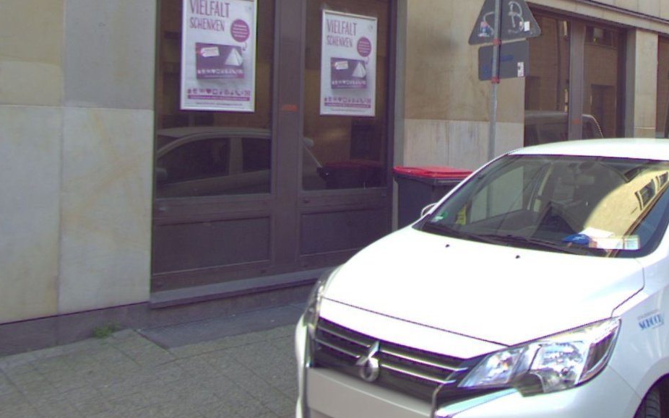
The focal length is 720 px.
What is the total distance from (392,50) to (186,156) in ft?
7.11

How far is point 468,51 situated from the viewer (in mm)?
6990

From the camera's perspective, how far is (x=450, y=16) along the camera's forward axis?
6.79m

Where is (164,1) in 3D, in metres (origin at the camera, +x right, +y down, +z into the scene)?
(-1.22, -1.44, 5.15)

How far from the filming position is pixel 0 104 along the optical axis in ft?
14.6

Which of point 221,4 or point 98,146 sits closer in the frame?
point 98,146

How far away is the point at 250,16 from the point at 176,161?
1.22 metres

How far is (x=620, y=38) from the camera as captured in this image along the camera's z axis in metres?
9.15

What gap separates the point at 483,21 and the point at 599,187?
9.26 feet

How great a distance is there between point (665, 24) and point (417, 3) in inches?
189

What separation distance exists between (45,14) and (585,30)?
6333 millimetres

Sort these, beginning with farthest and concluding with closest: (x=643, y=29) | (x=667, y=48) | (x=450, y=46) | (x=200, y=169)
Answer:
(x=667, y=48) > (x=643, y=29) > (x=450, y=46) > (x=200, y=169)

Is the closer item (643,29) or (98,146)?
(98,146)

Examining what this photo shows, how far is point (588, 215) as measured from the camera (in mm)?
4610

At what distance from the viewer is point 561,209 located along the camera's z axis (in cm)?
474

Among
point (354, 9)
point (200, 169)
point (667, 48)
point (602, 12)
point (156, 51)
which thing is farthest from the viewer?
point (667, 48)

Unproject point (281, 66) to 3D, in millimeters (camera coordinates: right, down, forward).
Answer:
(-427, -1110, 5784)

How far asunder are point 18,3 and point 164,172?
1544 mm

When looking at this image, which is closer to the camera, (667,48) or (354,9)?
(354,9)

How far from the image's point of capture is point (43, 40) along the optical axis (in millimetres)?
4561

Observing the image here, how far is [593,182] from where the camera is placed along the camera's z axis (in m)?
4.54

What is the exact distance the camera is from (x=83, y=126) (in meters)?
4.78

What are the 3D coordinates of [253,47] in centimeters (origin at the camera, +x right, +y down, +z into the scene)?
(-64, -123, 564)
